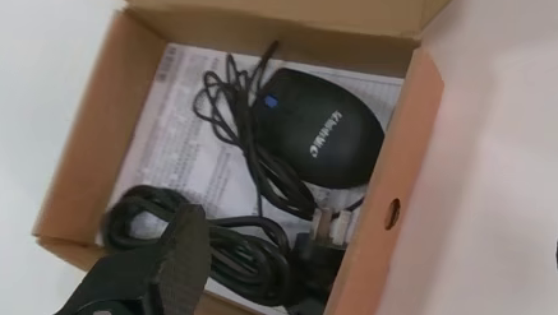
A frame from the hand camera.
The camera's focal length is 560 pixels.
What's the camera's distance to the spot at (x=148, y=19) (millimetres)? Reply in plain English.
The spot at (x=148, y=19) lies at roughly 422mm from the camera.
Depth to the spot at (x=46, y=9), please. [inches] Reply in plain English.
The spot at (x=46, y=9) has a depth from the camera of 22.0in.
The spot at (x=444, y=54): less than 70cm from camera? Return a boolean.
True
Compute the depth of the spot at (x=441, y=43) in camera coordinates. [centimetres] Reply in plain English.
The spot at (x=441, y=43) lies at roughly 34.3cm from the camera.
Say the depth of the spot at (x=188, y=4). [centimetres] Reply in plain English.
The depth of the spot at (x=188, y=4) is 37.2cm.
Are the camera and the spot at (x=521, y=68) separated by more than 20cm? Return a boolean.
True
